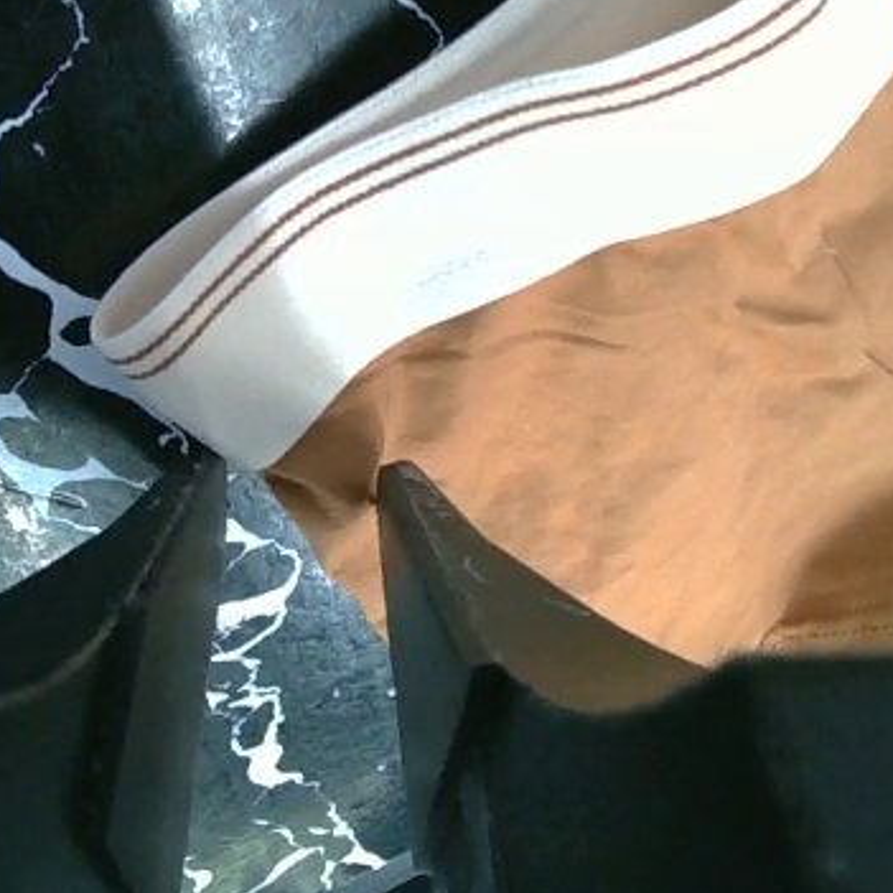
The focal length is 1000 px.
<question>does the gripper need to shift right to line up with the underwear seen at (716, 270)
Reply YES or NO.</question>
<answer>YES</answer>
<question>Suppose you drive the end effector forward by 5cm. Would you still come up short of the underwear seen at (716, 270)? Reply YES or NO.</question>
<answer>NO</answer>
